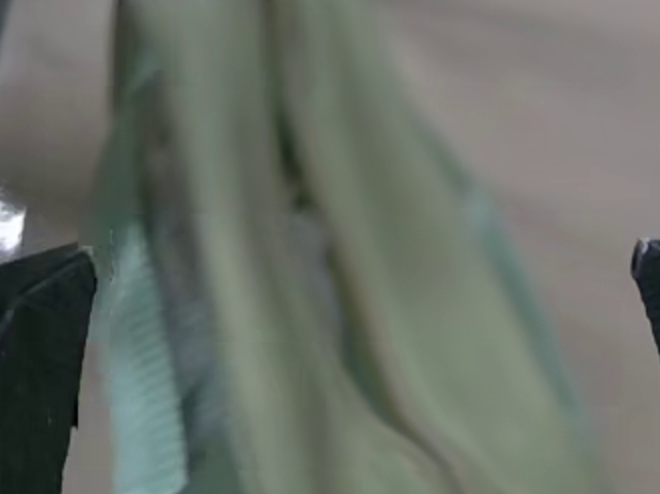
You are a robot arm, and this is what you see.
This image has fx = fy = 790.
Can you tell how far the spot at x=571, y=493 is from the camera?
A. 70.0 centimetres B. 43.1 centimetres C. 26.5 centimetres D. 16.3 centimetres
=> D. 16.3 centimetres
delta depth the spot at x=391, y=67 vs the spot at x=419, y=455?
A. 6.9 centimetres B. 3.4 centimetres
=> A. 6.9 centimetres
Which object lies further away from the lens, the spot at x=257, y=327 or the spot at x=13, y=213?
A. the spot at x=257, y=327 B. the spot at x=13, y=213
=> B. the spot at x=13, y=213
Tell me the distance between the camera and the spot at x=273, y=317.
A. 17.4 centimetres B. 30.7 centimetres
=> A. 17.4 centimetres
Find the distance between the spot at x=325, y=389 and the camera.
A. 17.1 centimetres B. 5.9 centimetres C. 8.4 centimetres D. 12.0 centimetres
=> A. 17.1 centimetres
